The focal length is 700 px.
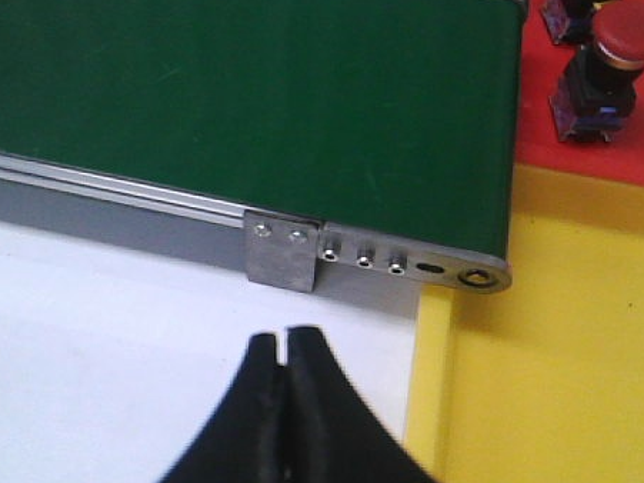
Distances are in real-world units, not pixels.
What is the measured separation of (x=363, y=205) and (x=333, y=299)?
0.237ft

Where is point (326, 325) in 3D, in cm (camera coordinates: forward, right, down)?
(34.9, 0.2, 4.1)

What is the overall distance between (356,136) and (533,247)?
0.12m

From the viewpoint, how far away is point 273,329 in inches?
13.64

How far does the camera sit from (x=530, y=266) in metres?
0.37

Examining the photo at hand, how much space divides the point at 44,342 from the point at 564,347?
24.8cm

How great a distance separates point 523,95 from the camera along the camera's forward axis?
42.0cm

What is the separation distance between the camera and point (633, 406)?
1.111 ft

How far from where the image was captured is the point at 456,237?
29.5 centimetres

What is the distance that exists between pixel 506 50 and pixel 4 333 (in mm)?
278

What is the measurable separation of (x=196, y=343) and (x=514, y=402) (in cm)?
15.1

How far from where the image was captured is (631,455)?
1.080 feet

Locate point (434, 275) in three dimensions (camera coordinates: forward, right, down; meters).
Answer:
(0.305, 0.048, 0.014)

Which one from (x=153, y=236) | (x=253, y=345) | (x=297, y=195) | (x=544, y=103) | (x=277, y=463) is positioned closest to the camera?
(x=277, y=463)

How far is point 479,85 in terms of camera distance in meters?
0.33

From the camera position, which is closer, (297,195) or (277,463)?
(277,463)

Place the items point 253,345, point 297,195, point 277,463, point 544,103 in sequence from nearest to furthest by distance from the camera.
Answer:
1. point 277,463
2. point 253,345
3. point 297,195
4. point 544,103

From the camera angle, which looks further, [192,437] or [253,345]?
[192,437]

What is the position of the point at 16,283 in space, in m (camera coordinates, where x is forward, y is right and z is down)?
(0.347, -0.153, 0.021)

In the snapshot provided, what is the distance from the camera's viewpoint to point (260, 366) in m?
0.10

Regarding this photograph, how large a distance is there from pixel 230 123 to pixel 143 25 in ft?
0.24

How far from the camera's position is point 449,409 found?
13.03 inches

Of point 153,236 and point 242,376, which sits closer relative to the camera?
point 242,376
